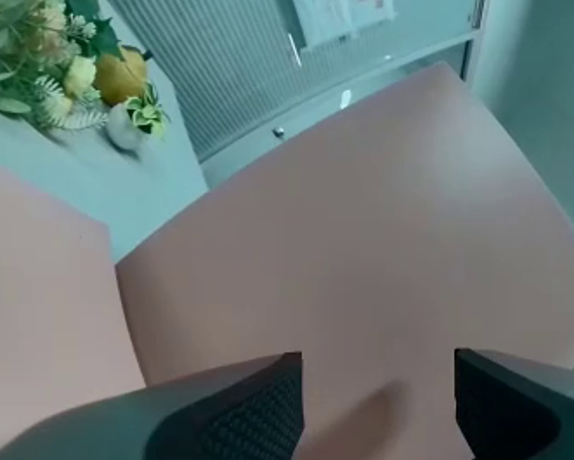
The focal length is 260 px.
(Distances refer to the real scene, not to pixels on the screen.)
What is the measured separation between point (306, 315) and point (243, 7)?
3.678ft

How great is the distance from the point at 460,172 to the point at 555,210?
7.5cm

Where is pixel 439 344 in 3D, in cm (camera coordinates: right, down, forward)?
(8.0, 6.6, 12.1)

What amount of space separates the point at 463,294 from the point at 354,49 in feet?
4.41

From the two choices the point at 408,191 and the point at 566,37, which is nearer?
the point at 408,191

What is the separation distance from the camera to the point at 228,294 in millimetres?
160

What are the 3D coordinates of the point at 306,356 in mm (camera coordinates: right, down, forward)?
(8, 71, 142)

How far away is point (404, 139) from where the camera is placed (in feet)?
0.48

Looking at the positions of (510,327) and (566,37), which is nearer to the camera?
(510,327)

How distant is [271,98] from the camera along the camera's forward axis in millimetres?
1198

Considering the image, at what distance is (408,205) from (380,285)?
0.05 metres

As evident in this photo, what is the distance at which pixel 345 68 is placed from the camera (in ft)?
3.85

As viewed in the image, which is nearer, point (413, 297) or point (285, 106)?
point (413, 297)

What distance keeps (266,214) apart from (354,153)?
0.06m

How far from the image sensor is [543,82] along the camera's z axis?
133.1cm

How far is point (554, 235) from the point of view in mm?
109

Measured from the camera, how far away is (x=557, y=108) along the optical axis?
135.1cm

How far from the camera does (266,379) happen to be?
0.246ft

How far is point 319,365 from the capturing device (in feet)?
0.46

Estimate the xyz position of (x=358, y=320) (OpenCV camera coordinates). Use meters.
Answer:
(0.037, 0.050, 0.137)

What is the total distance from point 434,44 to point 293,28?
2.783 ft
